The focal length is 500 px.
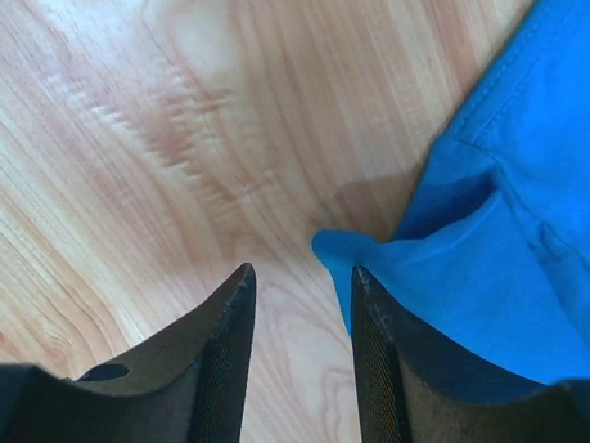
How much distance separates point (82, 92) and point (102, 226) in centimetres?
3.9

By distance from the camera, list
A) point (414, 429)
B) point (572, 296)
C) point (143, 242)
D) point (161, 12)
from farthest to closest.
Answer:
point (572, 296), point (143, 242), point (161, 12), point (414, 429)

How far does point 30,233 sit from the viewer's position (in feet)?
0.481

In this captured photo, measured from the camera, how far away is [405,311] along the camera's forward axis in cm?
10.8

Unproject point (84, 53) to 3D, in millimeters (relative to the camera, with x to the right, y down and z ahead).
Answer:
(-55, -44, 130)

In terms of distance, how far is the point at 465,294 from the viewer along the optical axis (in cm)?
15.1

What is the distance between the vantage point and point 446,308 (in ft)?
0.496

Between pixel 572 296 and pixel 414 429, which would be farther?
pixel 572 296

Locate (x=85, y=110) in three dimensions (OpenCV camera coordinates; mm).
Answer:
(-57, -30, 136)

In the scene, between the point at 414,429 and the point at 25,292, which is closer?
the point at 414,429

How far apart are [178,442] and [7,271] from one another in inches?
4.52

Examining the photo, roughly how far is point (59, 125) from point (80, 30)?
0.085ft

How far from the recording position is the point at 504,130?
147 mm

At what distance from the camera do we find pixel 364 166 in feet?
0.501

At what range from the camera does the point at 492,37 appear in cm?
14.3

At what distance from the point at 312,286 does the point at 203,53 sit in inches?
3.13

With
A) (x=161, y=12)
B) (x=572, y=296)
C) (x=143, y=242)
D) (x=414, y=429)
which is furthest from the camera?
(x=572, y=296)

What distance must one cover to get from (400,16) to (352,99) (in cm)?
2.6

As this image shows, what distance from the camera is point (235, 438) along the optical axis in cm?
10.9

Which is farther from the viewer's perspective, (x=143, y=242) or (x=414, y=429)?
(x=143, y=242)

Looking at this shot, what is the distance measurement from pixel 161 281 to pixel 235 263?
2.4 centimetres

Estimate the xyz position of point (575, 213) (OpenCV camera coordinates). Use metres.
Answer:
(0.093, -0.003, 0.163)

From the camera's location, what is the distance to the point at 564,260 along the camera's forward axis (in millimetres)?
169
